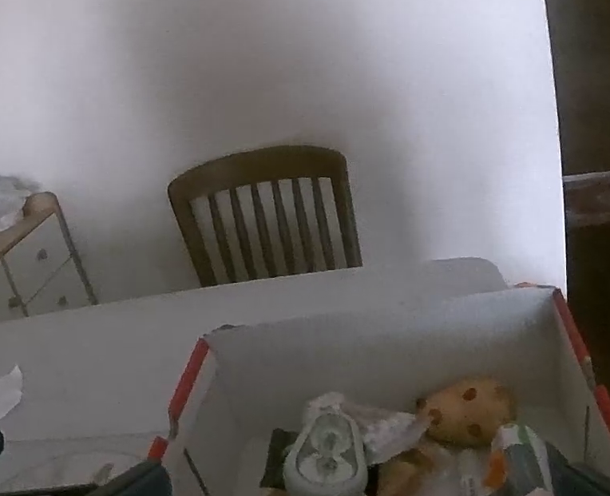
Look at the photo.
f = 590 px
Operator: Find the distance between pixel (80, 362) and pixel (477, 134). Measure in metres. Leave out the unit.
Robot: 1.03
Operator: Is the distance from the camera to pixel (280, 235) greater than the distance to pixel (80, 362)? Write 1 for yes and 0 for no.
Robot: 1
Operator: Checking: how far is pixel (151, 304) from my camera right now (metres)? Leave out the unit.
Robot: 0.81
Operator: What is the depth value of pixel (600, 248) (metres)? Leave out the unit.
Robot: 2.23
